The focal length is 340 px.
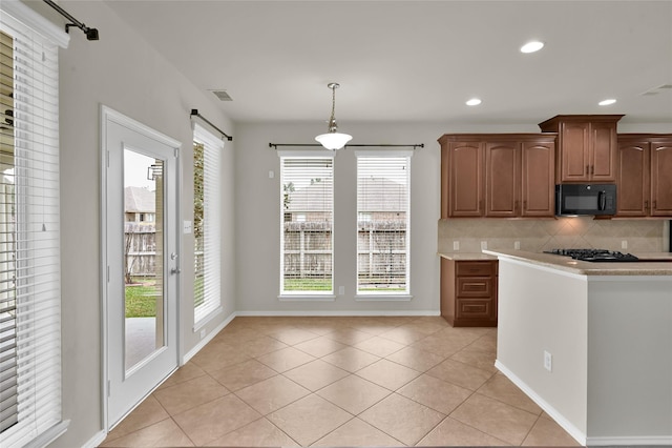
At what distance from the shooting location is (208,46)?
8.96ft

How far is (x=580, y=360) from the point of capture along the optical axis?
85.2 inches

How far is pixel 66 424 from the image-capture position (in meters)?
1.87

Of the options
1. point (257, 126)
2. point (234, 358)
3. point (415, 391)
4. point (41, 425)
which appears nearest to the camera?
point (41, 425)

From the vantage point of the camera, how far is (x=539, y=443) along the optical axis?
2.13 metres

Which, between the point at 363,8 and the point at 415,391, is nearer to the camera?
the point at 363,8

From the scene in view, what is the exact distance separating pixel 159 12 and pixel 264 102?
1779 millimetres

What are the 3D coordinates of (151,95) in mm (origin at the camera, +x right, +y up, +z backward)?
(-1489, 1039, -2760)

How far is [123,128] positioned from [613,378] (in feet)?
11.8

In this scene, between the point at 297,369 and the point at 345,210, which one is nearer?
the point at 297,369

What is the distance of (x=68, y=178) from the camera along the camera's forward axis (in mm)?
1919

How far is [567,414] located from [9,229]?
3395mm

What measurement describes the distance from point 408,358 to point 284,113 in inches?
129

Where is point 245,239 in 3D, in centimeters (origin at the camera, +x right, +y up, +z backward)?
(-132, -22, -498)

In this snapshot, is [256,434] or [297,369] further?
[297,369]

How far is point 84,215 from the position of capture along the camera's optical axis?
6.70 ft

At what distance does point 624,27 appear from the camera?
2.45 meters

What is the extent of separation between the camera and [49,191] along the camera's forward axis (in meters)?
1.79

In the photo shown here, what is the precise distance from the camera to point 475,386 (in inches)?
113

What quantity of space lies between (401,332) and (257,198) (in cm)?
270

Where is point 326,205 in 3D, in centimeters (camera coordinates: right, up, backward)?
(-15, 27, -500)

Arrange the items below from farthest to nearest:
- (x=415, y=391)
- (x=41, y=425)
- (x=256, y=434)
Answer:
(x=415, y=391) → (x=256, y=434) → (x=41, y=425)

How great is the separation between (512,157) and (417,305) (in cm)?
244
